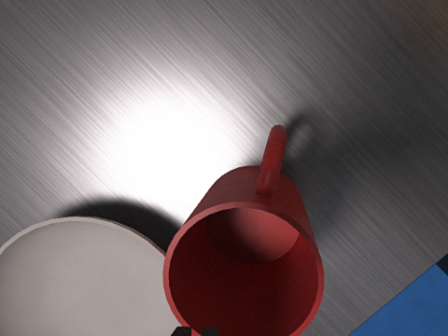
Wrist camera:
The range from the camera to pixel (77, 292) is 33.7 cm.
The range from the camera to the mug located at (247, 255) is 31.5 cm.
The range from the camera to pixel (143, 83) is 30.7 cm.
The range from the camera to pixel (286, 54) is 29.1 cm.
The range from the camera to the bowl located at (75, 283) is 33.6 cm.
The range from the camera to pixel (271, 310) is 24.0 cm.
